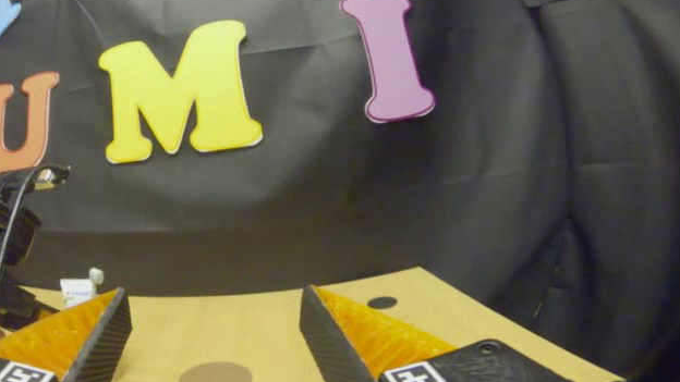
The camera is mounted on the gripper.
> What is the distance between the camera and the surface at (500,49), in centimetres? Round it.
I'd say 70 centimetres.
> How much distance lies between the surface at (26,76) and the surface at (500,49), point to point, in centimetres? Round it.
About 123 centimetres, straight-line.
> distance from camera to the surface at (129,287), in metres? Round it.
It's roughly 0.67 metres from the lens.
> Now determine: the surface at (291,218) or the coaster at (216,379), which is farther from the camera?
The surface at (291,218) lies farther out.
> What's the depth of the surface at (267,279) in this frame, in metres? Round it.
It's roughly 0.72 metres from the lens.
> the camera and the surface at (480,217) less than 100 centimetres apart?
yes
